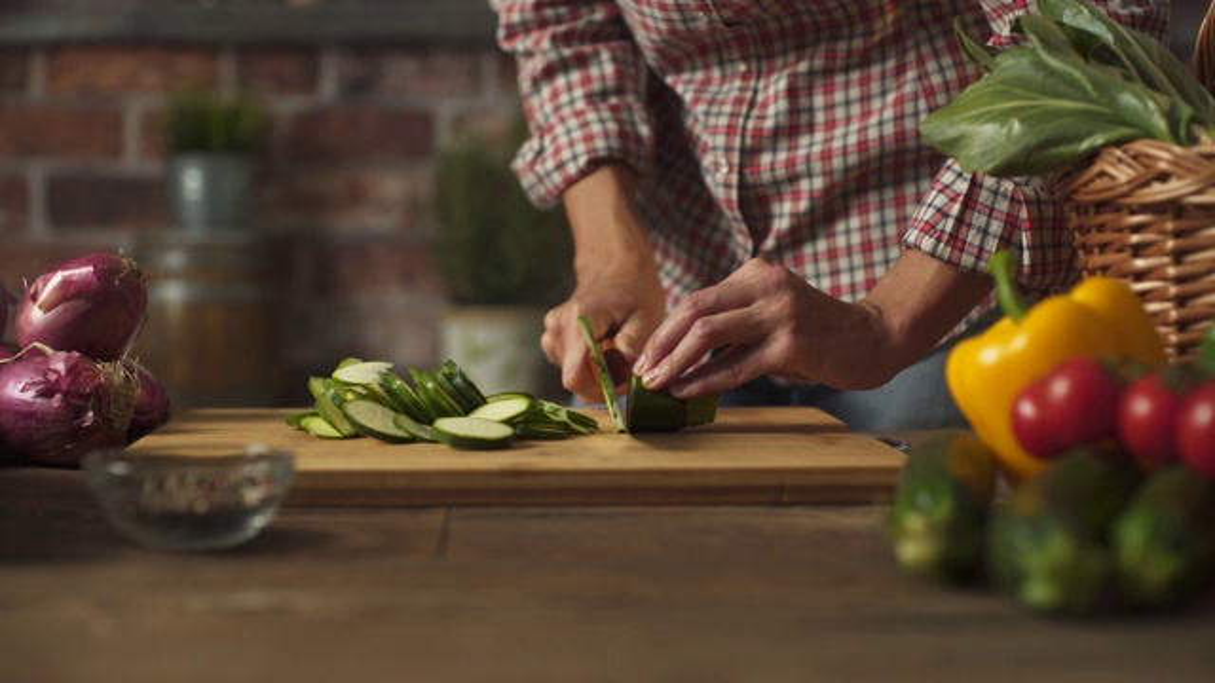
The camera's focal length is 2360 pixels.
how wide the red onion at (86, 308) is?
7 cm
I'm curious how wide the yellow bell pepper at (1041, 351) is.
10 cm
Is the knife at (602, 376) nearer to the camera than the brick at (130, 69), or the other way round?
the knife
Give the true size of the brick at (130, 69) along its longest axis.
21 cm
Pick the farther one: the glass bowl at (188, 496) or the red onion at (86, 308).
the red onion
